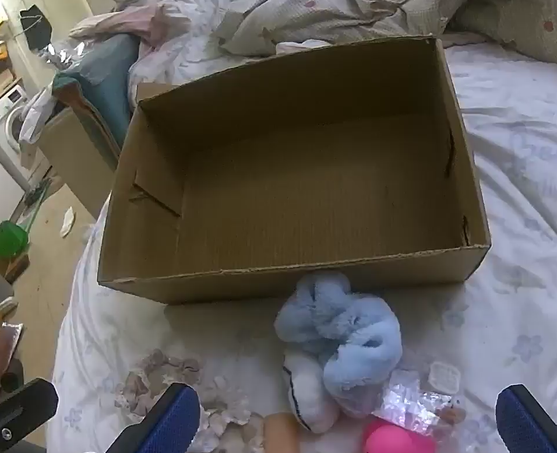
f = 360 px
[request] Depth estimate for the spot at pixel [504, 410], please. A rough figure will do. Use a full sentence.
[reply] The distance between the lens and the spot at pixel [504, 410] is 8 centimeters.
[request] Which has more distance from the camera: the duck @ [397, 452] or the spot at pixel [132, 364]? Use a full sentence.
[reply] Ranking the spot at pixel [132, 364] and the duck @ [397, 452] by depth, the farther comes out as the spot at pixel [132, 364].
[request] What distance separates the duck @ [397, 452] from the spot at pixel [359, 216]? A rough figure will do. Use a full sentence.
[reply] distance from the duck @ [397, 452] to the spot at pixel [359, 216] is roughly 20 centimeters
